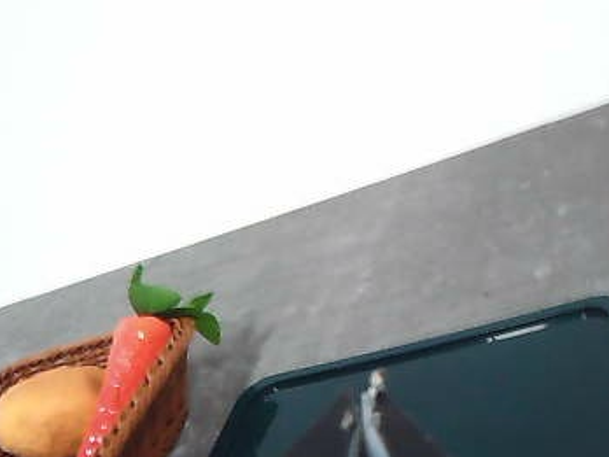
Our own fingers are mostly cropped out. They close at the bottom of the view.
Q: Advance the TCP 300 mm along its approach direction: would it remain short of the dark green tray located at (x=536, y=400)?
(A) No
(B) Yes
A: (A)
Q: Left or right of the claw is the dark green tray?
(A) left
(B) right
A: (B)
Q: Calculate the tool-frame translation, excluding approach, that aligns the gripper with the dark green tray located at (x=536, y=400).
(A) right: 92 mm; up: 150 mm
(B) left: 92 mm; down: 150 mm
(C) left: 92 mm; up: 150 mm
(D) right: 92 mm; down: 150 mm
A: (D)
